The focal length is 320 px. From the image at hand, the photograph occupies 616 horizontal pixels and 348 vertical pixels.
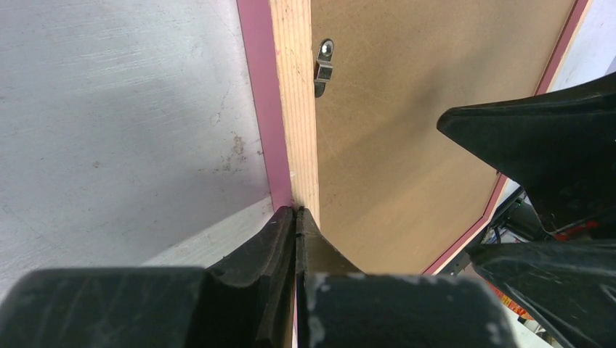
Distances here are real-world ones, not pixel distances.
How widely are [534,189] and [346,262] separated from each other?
0.567 feet

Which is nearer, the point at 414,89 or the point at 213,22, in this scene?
the point at 213,22

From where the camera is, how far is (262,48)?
0.354ft

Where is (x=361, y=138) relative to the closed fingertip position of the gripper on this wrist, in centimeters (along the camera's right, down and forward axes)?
(3.6, -3.9, 2.7)

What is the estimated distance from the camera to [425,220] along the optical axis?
308 mm

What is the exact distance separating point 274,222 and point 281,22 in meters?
0.07

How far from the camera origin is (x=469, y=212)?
15.70 inches

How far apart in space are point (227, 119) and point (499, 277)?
0.12 meters

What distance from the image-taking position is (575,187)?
0.17 meters

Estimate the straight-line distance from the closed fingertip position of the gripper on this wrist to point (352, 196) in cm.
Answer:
6.1

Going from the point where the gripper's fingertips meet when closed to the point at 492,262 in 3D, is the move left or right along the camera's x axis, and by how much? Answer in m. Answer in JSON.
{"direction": "right", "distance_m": 0.070}

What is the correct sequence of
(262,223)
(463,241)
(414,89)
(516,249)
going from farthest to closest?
1. (463,241)
2. (414,89)
3. (262,223)
4. (516,249)

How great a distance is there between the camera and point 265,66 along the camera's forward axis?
4.38 inches

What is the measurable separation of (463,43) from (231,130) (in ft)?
0.54

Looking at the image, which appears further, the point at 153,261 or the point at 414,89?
the point at 414,89

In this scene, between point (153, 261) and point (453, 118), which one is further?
point (453, 118)

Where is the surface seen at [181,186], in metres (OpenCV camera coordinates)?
(-0.050, 0.003, 0.126)

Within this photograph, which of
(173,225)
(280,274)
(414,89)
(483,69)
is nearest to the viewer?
(280,274)

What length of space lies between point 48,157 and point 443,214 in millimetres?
336

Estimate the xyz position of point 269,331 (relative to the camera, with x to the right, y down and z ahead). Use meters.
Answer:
(-0.008, 0.033, 0.068)

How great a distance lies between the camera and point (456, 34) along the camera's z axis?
19.0cm

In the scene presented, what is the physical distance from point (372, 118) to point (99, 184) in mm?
132

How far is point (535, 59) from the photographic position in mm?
301

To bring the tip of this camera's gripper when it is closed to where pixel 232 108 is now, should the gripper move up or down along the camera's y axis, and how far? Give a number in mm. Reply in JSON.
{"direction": "up", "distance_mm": 44}

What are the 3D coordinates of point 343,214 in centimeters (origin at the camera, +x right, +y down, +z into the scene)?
(2.4, 2.4, 20.3)

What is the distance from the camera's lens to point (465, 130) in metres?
0.18

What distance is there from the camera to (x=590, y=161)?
172 mm
